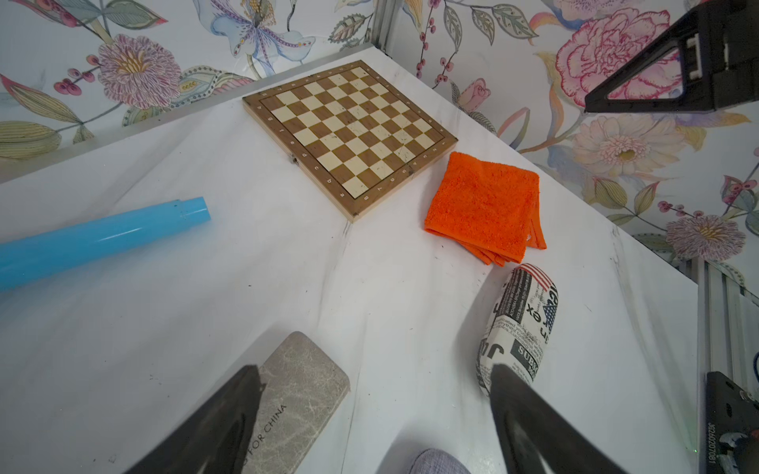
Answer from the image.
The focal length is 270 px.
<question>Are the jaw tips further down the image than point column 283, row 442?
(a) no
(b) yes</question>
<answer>a</answer>
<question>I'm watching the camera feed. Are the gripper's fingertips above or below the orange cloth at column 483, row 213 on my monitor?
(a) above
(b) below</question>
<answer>b</answer>
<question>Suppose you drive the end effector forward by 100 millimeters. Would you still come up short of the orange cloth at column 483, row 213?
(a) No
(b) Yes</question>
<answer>b</answer>
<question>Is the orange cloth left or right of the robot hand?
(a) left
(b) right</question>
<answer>b</answer>
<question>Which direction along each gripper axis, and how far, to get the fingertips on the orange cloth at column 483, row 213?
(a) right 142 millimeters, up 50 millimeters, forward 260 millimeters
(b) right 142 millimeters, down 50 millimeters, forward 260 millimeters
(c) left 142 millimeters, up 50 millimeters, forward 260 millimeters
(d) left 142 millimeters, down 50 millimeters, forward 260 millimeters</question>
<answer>b</answer>
